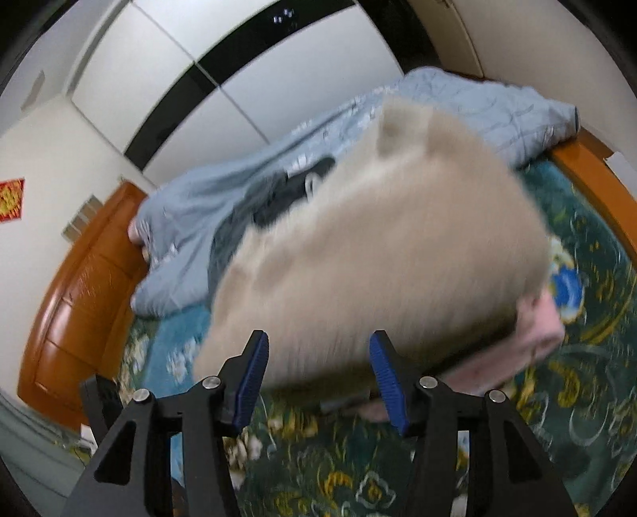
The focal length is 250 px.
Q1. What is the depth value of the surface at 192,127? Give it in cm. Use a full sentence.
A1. The distance between the lens and the surface at 192,127 is 133.0 cm.

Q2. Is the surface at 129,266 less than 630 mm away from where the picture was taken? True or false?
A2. false

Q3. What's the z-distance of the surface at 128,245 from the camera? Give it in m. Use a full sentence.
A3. The camera is separated from the surface at 128,245 by 1.250 m.

